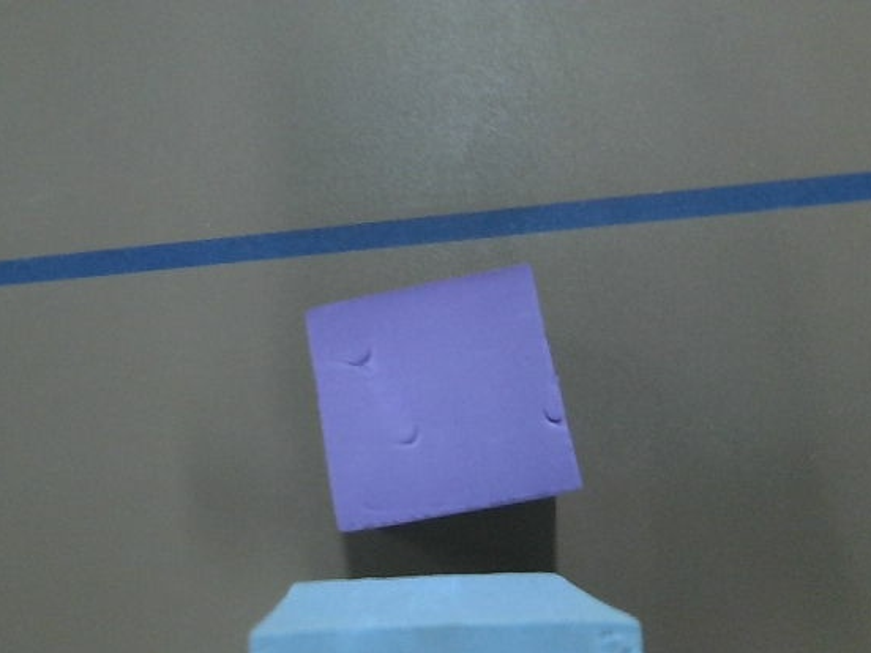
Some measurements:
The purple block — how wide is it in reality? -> 64 millimeters wide.
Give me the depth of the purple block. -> The camera is 194 millimeters from the purple block.
